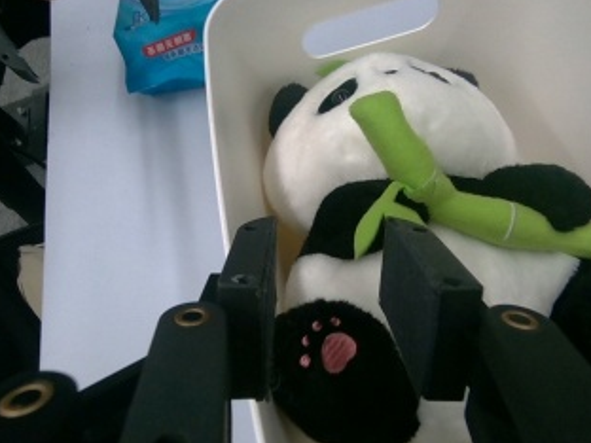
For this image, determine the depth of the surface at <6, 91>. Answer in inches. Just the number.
58
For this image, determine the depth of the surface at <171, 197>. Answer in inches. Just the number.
14
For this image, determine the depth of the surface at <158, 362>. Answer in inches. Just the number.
2
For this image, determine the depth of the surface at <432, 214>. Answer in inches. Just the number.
7
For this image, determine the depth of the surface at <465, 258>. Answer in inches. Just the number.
7
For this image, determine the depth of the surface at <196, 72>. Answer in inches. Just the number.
14
